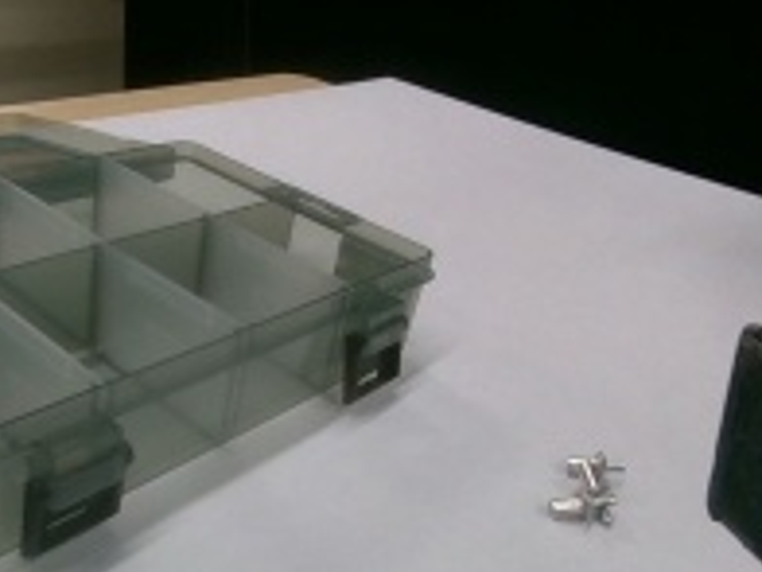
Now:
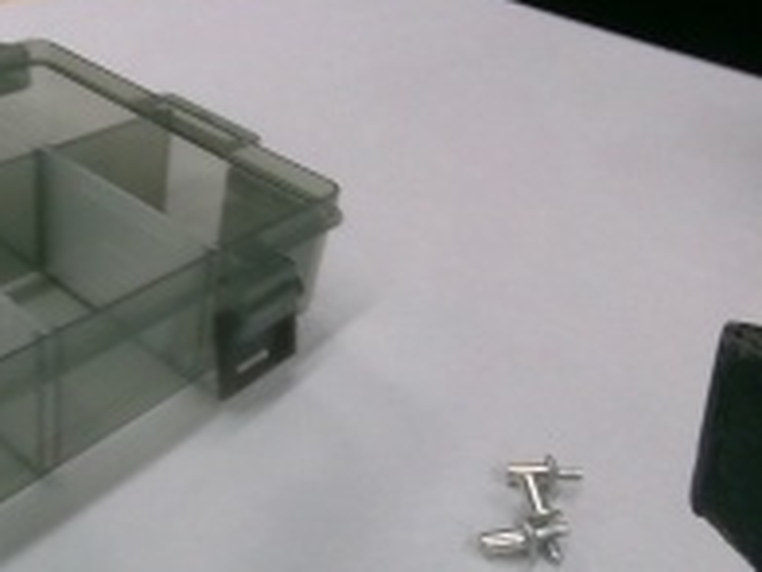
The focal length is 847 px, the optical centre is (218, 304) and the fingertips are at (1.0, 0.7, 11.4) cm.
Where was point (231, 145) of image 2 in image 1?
[343, 222]
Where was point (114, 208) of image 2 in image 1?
[265, 257]
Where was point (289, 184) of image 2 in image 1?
[391, 250]
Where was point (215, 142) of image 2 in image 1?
[330, 219]
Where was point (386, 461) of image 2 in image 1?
[473, 452]
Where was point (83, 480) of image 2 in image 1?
[249, 450]
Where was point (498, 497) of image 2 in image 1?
[560, 481]
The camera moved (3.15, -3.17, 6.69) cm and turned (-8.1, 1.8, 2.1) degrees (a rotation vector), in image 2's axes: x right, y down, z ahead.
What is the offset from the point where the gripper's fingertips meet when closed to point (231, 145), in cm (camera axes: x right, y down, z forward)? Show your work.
In image 1: (343, 222)
Lens distortion: small
Without the rotation = (343, 222) rotated by (8.1, -1.8, -2.1) degrees = (313, 95)
Parallax in x = 313 - 231 = 82 px
Pixels from centre = 313 - 218 = 95 px
Depth = (focal length × move right - pixels from centre × move ahead) / parallax = (847 × 3.15 - 95 × 6.69) / 82 = (2668.05 - 635.55) / 82 = 2032.5 / 82 = 24.8 cm
Right of the camera = (x - centre x) × depth / focal length = (231 - 218) × 24.8 / 847 = 0.4 cm
Down from the camera = (y - centre y) × depth / focal length = (145 - 304) × 24.8 / 847 = -4.7 cm
From the fingertips = (right, down, depth) - fingertips = (0.4, -4.7, 24.8) - (1.0, 0.7, 11.4) = (-0.6, -5.4, 13.4) cm
Would the fingertips close on that exact spot? no
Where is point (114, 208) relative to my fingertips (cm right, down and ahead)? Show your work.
In image 1: (265, 257)
Lens distortion: small
Without the rotation = (265, 257) rotated by (8.1, -1.8, -2.1) degrees = (235, 134)
Parallax in x = 235 - 114 = 121 px
Pixels from centre = 235 - 218 = 17 px
Depth = (focal length × move right - pixels from centre × move ahead) / parallax = (847 × 3.15 - 17 × 6.69) / 121 = (2668.05 - 113.73) / 121 = 2554.32 / 121 = 21.1 cm
Right of the camera = (x - centre x) × depth / focal length = (114 - 218) × 21.1 / 847 = -2.6 cm
Down from the camera = (y - centre y) × depth / focal length = (208 - 304) × 21.1 / 847 = -2.4 cm
From the fingertips = (right, down, depth) - fingertips = (-2.6, -2.4, 21.1) - (1.0, 0.7, 11.4) = (-3.6, -3.1, 9.7) cm
Would the fingertips close on that exact spot? no
